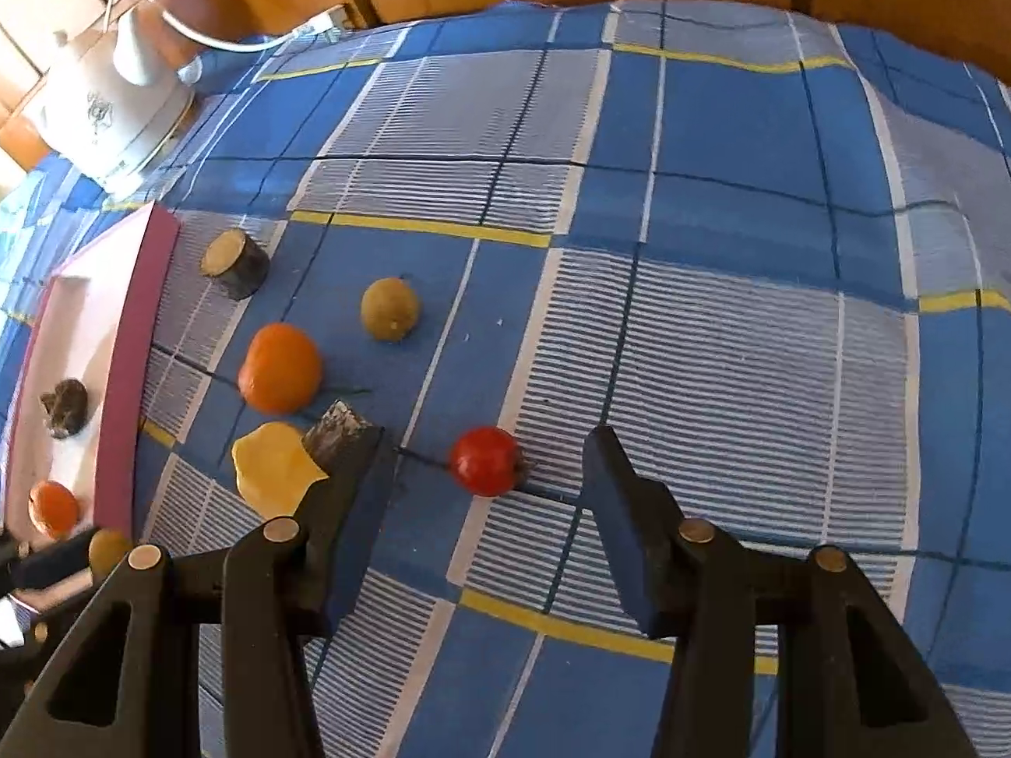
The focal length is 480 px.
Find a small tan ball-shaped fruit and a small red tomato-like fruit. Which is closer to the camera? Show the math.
Small tan ball-shaped fruit: pixel (391, 304), depth ≈ 20.4 cm
Small red tomato-like fruit: pixel (487, 460), depth ≈ 15.8 cm
Depths: 15.8 < 20.4
Closer to the camera: small red tomato-like fruit
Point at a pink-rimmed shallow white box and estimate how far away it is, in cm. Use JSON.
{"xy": [97, 308], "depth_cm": 30.1}
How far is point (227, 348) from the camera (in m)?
0.24
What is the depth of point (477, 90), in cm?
28.3
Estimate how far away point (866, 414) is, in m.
0.14
